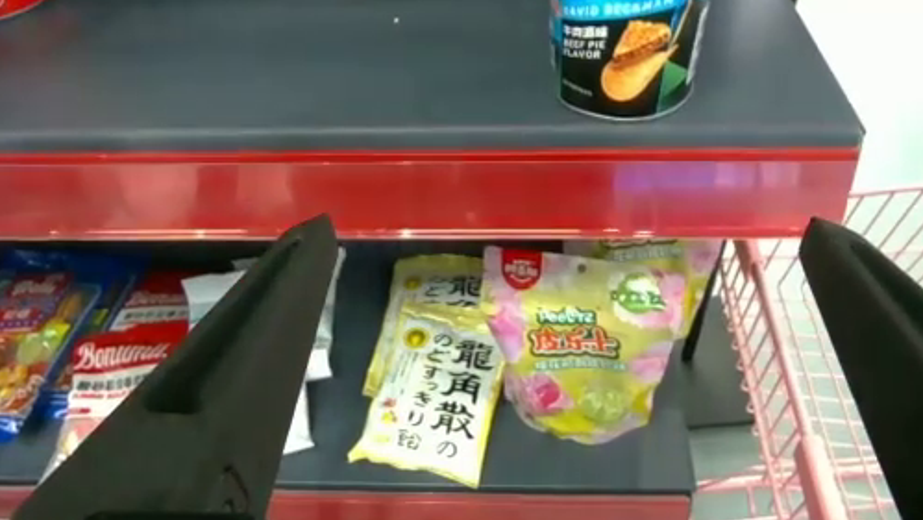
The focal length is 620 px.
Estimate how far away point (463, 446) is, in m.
0.591
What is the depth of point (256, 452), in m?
0.090
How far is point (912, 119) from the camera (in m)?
1.806
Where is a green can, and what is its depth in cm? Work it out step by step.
Pixel: (633, 17)
Opposite edges: (550, 22), (701, 22)
Size in the image = 701 − 550 = 151 px
True size ≈ 6.0 cm
Distance = focal length × true size / size in the image = 620 × 6.0 / 151 = 24.6 cm
